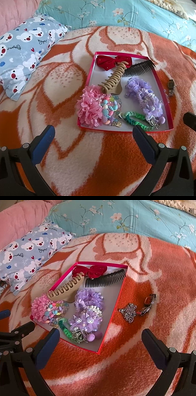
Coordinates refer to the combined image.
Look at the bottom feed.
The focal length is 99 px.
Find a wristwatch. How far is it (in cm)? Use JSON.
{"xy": [148, 303], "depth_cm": 24.3}
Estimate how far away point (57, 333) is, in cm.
9.6
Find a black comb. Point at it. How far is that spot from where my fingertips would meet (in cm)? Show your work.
Where the fingertips would meet: pixel (100, 327), depth ≈ 12.9 cm
Black comb: pixel (106, 279), depth ≈ 30.8 cm
Forward = object depth − fingertip depth = 30.8 − 12.9 = 17.9 cm
Right of the fingertips ≈ 1.9 cm
Down from the fingertips ≈ -10.2 cm
Total distance = √(forward² + right² + down²) = √(17.9² + 1.9² + (-10.2)²) = 20.7 cm
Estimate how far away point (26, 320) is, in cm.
24.7
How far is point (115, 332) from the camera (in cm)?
21.5
